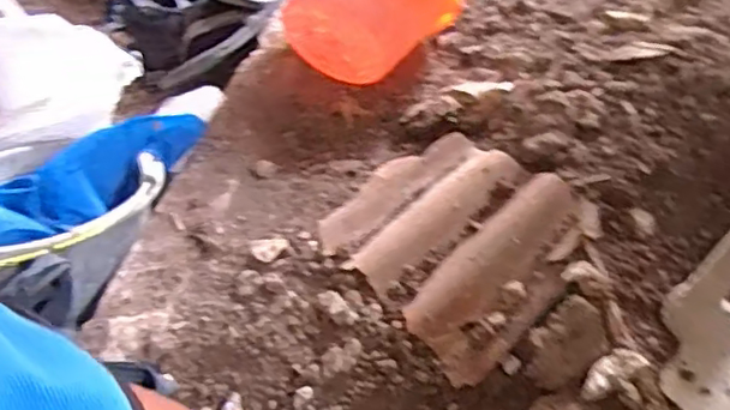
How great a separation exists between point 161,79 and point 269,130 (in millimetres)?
363

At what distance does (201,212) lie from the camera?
2.765 feet

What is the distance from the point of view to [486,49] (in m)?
1.07

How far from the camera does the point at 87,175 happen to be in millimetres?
831

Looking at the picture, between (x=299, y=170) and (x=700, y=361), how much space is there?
1.646 feet

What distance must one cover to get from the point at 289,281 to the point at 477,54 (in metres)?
0.49

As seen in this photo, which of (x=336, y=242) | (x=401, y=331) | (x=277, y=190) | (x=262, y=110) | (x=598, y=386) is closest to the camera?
(x=598, y=386)

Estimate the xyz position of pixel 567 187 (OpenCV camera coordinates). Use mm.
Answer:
(217, -19, 767)

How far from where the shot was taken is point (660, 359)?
0.72 m

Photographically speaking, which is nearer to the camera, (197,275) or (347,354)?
(347,354)

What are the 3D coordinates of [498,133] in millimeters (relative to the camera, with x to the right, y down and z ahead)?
(170, -91, 910)

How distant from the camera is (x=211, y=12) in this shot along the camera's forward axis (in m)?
1.24

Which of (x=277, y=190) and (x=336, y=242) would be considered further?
(x=277, y=190)

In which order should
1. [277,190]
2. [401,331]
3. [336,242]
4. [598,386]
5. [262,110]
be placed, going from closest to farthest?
[598,386], [401,331], [336,242], [277,190], [262,110]

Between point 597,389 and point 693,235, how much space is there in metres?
0.27

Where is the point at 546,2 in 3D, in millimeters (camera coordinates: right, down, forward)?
(287, -319, 1130)

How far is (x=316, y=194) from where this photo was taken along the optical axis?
0.87 m

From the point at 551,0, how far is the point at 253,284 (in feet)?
2.29

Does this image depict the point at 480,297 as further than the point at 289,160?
No

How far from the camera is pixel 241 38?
1.21 metres

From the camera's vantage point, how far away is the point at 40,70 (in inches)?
39.87

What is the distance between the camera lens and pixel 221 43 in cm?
121.2

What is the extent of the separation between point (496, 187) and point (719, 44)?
34.1 cm
